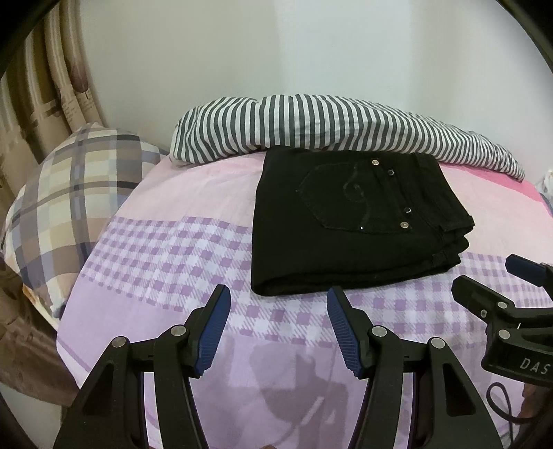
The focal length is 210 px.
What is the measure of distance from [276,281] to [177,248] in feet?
0.464

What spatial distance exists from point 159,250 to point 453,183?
521 mm

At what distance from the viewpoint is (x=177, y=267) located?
231 millimetres

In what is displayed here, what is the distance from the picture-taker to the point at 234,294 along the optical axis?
0.675 ft

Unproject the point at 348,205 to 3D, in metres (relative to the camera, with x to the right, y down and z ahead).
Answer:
(0.082, -0.034, 0.236)

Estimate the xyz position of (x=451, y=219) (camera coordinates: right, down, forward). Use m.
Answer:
(0.214, -0.019, 0.197)

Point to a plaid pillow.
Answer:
(69, 200)

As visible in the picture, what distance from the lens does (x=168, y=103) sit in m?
0.479

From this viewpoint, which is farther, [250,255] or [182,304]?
[250,255]

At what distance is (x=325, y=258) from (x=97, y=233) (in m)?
0.377

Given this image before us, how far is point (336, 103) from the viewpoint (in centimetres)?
33.4

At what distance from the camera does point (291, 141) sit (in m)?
0.346

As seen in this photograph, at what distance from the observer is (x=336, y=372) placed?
0.489 feet

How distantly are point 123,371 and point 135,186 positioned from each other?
437mm

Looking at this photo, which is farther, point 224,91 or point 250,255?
point 224,91

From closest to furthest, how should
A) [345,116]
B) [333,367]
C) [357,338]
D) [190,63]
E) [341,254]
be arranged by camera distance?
1. [357,338]
2. [333,367]
3. [341,254]
4. [345,116]
5. [190,63]

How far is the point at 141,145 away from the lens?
42.1 centimetres

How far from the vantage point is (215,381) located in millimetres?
149
